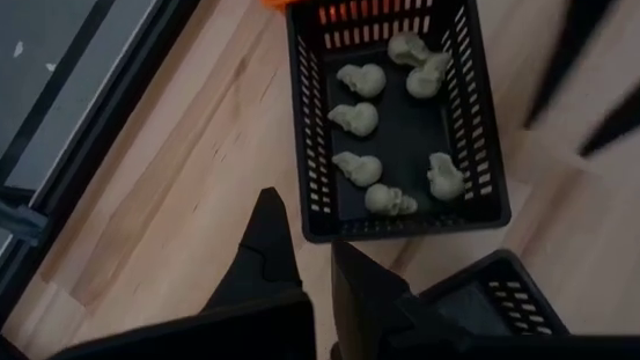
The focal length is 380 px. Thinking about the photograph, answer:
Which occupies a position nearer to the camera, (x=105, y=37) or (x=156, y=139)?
(x=156, y=139)

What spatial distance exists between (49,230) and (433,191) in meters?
0.29

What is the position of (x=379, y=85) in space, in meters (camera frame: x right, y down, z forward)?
(0.041, -0.066, 0.264)

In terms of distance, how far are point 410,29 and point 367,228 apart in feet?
0.48

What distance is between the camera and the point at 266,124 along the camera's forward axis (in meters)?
0.29

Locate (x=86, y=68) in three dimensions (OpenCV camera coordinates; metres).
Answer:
(-0.864, -0.410, 1.368)

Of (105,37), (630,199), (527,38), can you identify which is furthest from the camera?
(105,37)

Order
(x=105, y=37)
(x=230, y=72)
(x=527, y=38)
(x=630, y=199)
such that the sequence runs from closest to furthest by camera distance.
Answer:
(x=630, y=199) < (x=527, y=38) < (x=230, y=72) < (x=105, y=37)

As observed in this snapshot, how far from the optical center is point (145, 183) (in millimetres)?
299

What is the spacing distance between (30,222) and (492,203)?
32.6 cm

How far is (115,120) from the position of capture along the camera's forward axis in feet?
1.00

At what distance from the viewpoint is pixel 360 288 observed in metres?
0.07

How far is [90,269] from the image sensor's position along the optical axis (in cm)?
29.4

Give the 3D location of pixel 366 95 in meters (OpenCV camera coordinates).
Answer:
(0.033, -0.059, 0.269)

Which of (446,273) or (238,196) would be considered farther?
(238,196)

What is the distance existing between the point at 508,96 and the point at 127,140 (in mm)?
295

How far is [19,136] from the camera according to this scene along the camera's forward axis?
1.37 meters

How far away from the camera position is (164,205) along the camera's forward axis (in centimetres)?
29.2

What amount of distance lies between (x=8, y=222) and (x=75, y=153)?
0.07 m

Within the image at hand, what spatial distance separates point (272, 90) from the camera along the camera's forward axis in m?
0.29

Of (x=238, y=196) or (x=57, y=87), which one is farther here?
(x=57, y=87)

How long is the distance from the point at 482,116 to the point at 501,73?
0.07 metres

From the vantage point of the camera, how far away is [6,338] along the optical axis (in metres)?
0.29
